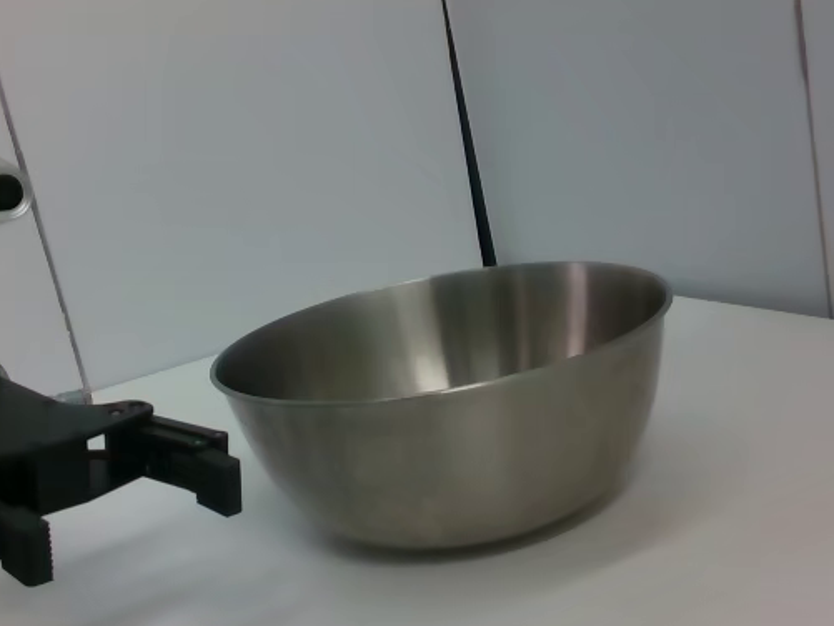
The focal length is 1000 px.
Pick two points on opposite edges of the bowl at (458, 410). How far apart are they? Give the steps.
True span ≈ 18.3 cm
Opposite edges: (255, 454), (657, 367)
Span in pixels = √((657 - 255)² + (454 - 367)²) = 411 px
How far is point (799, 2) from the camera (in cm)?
61.0
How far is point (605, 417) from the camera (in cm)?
42.3
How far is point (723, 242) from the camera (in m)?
0.734
